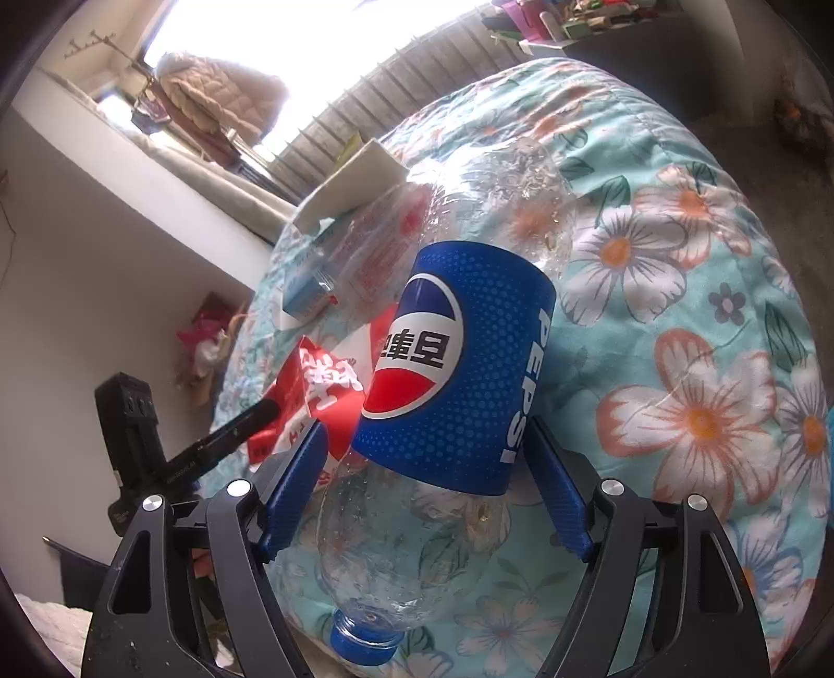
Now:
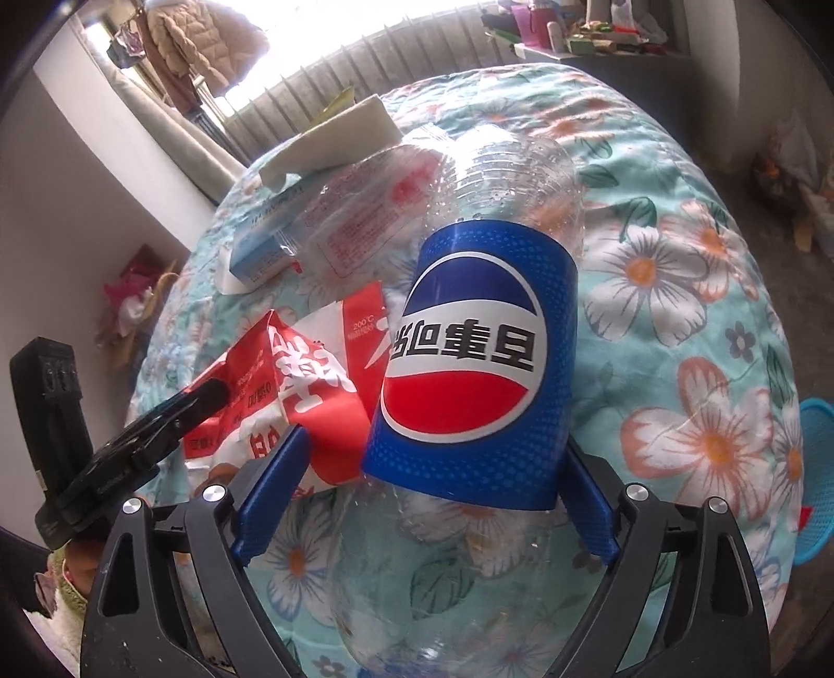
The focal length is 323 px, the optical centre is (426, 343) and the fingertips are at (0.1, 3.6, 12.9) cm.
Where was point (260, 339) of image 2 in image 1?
[296, 360]
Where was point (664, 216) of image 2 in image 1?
[638, 191]
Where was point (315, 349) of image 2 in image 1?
[338, 362]
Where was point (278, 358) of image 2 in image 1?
[305, 371]
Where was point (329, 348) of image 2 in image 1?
[357, 362]
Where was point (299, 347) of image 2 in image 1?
[326, 362]
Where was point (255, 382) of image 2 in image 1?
[294, 394]
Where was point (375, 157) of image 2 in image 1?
[384, 197]
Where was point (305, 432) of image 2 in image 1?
[323, 426]
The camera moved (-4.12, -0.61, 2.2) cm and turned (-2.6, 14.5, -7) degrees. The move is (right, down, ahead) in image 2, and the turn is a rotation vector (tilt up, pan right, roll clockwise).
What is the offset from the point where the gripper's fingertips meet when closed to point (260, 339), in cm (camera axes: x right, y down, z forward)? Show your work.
Same point in image 1: (296, 360)
Lens distortion: too large to triangulate
Depth by eye ≈ 14.9 cm
Right of the camera ≈ -8.5 cm
Down from the camera ≈ -0.2 cm
From the fingertips = (right, down, depth) − fingertips = (-8.5, -0.2, 14.9) − (0.1, 3.6, 12.9) = (-8.6, -3.8, 2.0) cm
Would closing now pinch that exact spot? no
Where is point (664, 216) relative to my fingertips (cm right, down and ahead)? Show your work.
Same point in image 1: (638, 191)
Lens distortion: too large to triangulate
Depth by eye ≈ 12.6 cm
Right of the camera ≈ 12.6 cm
Down from the camera ≈ -6.7 cm
From the fingertips = (right, down, depth) − fingertips = (12.6, -6.7, 12.6) − (0.1, 3.6, 12.9) = (12.5, -10.3, -0.3) cm
Would closing now pinch that exact spot? no
